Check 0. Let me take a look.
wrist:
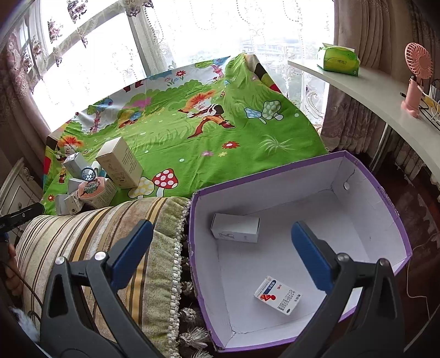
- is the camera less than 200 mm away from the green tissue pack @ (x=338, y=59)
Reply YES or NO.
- NO
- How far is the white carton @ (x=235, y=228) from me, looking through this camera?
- 285 mm
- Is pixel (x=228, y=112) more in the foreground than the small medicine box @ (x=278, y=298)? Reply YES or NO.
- NO
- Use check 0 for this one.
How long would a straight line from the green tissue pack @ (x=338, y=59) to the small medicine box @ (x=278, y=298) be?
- 615 mm
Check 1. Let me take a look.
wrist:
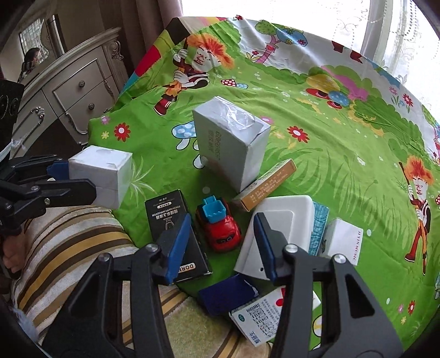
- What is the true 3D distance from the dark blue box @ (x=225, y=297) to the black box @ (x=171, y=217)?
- 87 mm
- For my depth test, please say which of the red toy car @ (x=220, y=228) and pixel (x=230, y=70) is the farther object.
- pixel (x=230, y=70)
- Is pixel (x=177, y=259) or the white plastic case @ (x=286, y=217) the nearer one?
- pixel (x=177, y=259)
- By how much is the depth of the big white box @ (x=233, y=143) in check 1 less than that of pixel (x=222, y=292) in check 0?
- 101 mm
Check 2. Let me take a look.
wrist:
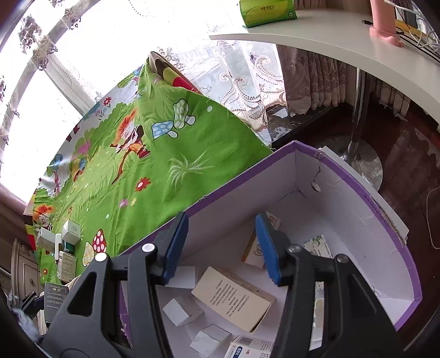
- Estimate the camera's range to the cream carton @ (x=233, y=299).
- 161 mm
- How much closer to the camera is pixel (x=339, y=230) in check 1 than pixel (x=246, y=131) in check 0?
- 244 mm
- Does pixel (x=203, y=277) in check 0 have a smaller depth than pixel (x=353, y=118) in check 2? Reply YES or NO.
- YES
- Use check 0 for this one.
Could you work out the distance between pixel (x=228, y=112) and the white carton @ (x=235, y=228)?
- 311 mm
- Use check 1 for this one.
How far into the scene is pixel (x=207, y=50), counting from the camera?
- 321 mm
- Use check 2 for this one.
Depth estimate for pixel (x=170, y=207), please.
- 206 mm
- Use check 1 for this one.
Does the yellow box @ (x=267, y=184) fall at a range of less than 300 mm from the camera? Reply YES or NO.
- YES
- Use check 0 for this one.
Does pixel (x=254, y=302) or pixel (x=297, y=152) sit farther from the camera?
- pixel (x=297, y=152)
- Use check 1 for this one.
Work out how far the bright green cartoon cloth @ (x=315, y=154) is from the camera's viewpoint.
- 230 mm
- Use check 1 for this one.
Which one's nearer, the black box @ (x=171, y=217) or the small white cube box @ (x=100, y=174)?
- the small white cube box
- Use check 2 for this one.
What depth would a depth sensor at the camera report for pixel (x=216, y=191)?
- 182 mm
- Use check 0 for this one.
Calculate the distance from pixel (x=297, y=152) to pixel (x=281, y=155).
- 37 mm
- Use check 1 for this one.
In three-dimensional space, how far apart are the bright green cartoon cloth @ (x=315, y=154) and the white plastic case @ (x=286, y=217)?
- 143 mm
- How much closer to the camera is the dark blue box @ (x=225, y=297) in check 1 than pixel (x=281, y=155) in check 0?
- 179 mm
